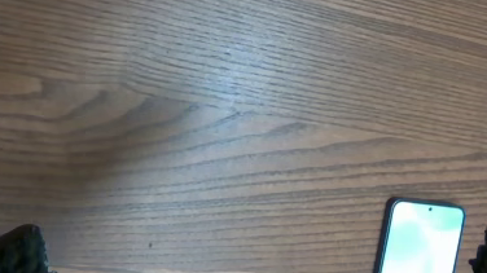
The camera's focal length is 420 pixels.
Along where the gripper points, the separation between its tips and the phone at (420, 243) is 194 millimeters.
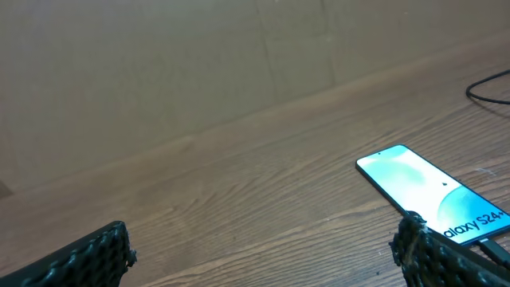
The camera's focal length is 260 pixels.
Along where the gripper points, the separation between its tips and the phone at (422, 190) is 166 millimeters.
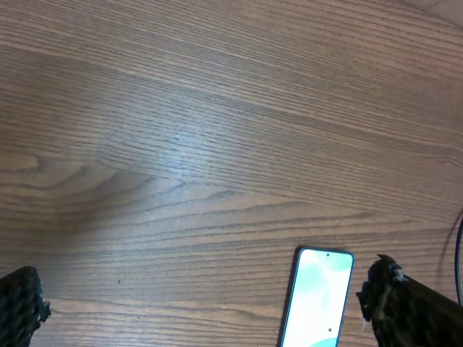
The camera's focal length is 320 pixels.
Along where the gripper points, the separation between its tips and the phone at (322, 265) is 201 millimeters.
